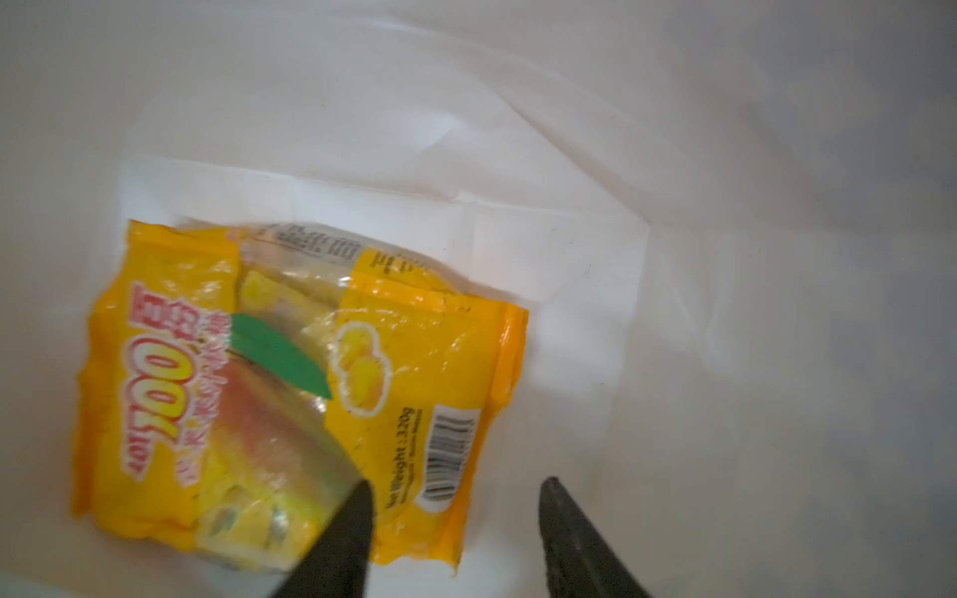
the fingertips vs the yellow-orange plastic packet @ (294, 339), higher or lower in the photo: Lower.
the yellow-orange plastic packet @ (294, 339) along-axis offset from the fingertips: 6.0 cm.
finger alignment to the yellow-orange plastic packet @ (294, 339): 7.3 cm to the left, 0.9 cm up.
